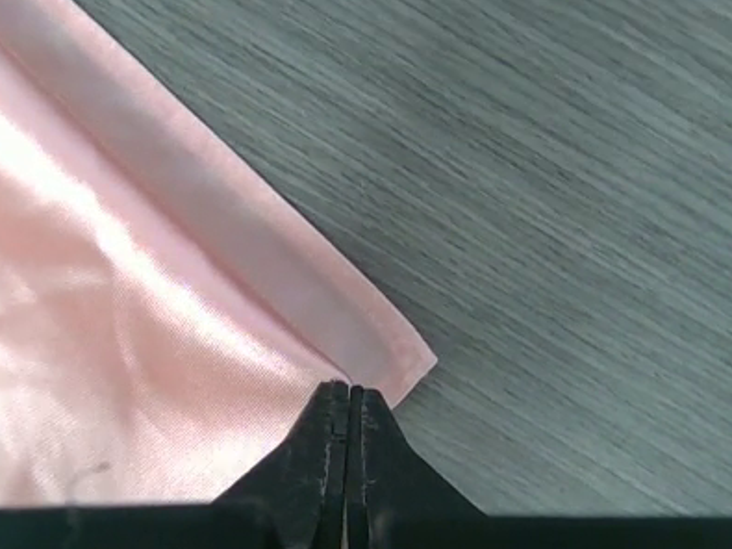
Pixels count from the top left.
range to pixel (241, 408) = 7.7 in
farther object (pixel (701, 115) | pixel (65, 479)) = pixel (65, 479)
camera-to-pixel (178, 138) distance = 7.5 in
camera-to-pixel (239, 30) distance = 7.3 in
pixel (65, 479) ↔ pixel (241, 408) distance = 2.3 in
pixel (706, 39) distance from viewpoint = 6.9 in
